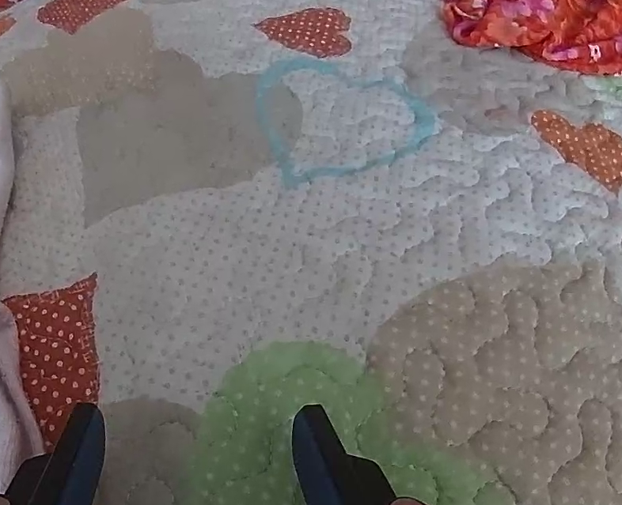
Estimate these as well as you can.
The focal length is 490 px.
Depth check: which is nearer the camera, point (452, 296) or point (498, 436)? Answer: Point (498, 436) is closer to the camera.
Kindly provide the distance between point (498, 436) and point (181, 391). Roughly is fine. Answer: Just about 4 inches.
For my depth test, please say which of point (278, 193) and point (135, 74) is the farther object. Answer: Point (135, 74) is the farther one.
